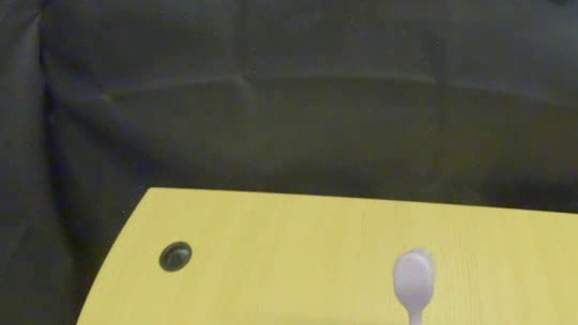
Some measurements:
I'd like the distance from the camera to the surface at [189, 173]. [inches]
28.2 inches
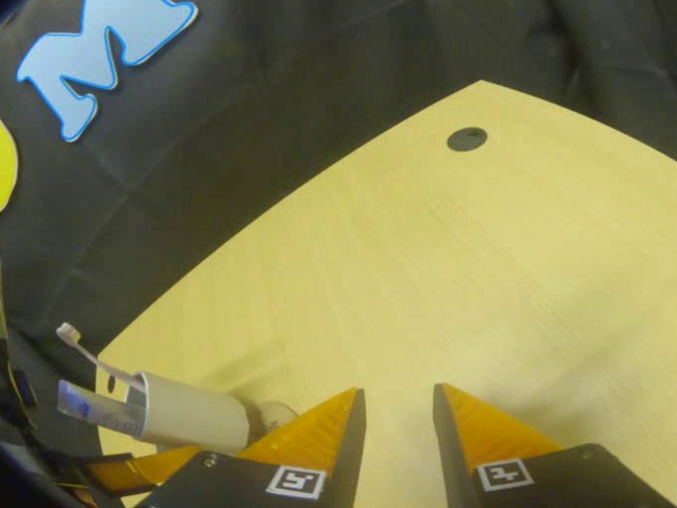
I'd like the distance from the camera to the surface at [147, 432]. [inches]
7.2 inches
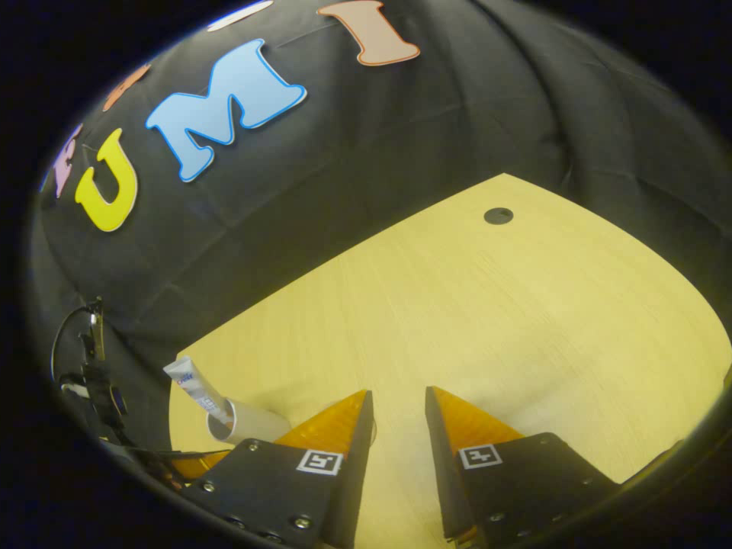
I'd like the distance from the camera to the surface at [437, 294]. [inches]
13.6 inches
